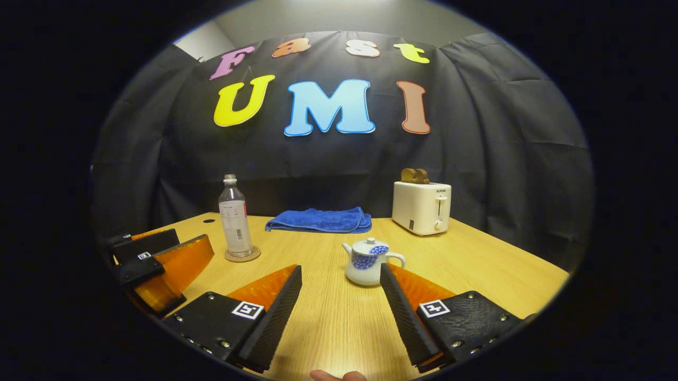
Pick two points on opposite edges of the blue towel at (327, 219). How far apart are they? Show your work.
Real size ≈ 34.5 cm
Opposite edges: (271, 219), (370, 219)
Size in the image = 370 - 271 = 99 px
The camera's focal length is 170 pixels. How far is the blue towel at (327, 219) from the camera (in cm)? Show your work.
Distance = focal length * real size / size in the image = 170 * 34.5 / 99 = 59.2 cm
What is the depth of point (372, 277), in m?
0.22
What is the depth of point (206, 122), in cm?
53.2
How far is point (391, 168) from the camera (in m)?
0.64
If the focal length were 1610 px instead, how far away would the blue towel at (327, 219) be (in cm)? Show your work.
Distance = focal length * real size / size in the image = 1610 * 34.5 / 99 = 561.1 cm
